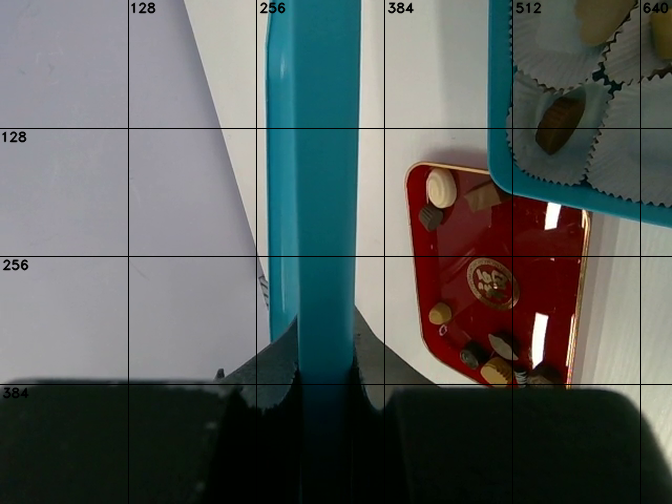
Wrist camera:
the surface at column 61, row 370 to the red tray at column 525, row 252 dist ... 760 millimeters
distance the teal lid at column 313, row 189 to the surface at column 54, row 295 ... 753 millimeters
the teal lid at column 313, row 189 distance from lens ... 70 millimeters
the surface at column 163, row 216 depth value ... 737 millimeters
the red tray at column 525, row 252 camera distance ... 343 millimeters
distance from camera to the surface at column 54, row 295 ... 662 millimeters
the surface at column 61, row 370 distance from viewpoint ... 705 millimeters
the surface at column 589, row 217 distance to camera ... 276 millimeters
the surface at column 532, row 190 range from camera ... 268 millimeters
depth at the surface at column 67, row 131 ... 606 millimeters
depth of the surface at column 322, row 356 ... 81 millimeters
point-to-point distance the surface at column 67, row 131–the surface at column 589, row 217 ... 679 millimeters
